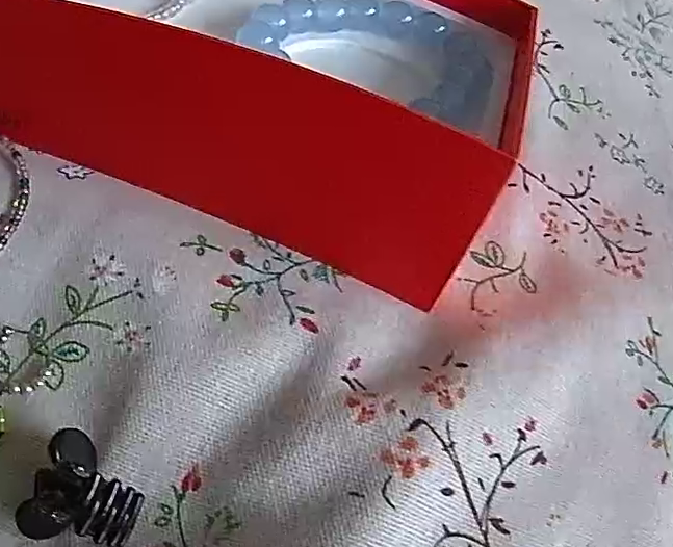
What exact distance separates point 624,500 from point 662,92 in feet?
0.69

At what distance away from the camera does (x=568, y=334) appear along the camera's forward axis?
0.17 m

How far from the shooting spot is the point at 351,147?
144 mm

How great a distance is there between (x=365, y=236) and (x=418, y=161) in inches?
1.13

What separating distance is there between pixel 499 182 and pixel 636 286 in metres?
0.09

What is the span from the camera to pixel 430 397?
0.15m

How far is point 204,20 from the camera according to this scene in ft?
0.59

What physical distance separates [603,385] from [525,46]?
9.7cm

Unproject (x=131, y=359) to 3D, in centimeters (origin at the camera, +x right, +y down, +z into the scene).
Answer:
(-4.8, 2.0, 14.4)

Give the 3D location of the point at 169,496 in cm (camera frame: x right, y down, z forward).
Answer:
(-3.5, 4.8, 12.8)

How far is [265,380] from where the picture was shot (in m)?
0.15

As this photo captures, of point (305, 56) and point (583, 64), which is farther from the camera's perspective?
point (583, 64)

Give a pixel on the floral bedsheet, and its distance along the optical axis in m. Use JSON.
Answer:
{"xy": [619, 496], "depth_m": 0.151}

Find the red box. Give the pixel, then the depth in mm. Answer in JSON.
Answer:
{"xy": [234, 122], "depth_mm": 149}

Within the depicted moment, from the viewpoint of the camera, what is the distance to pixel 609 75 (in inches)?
10.67

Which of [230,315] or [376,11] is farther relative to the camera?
[376,11]

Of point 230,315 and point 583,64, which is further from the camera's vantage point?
point 583,64

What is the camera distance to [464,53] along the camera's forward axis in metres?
0.18

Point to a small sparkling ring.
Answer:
(26, 361)

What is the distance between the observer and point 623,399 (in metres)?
0.17

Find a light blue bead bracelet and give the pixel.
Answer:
[371, 20]
